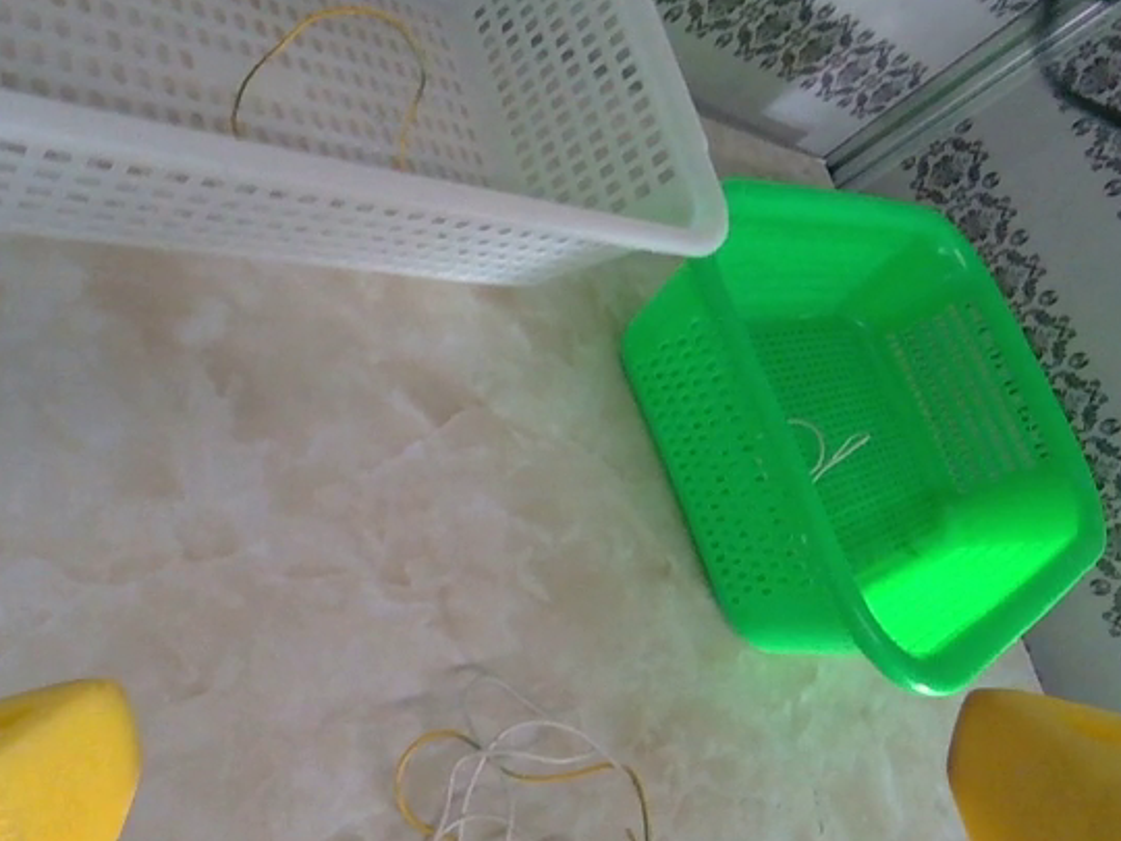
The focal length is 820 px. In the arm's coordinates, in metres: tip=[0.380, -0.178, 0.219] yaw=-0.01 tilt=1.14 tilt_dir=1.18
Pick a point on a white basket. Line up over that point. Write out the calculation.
White basket: pixel (67, 63)
Going straight down, the gripper lands at: (95, 838)
Gap right in the picture ≈ -0.085 m
Gap up in the picture ≈ 0.261 m
Picture right, in the arm's axes = (cos(yaw), sin(yaw)) = (cos(-0.01), sin(-0.01)) = (1.000, -0.010)
Picture up, in the arm's axes = (-sin(yaw), cos(yaw)) = (0.010, 1.000)
Move = gap right × picture right + gap up × picture up = -0.085 × (1.000, -0.010) + 0.261 × (0.010, 1.000) = (-0.082, 0.262) m
Goal = tip + move = (0.380, -0.178) + (-0.082, 0.262) = (0.298, 0.084) m
Distance to move = √((-0.082)² + 0.262²) = 0.275 m
Lined up before the move (within 0.02 m)? 0.275 ≥ 0.02, so no
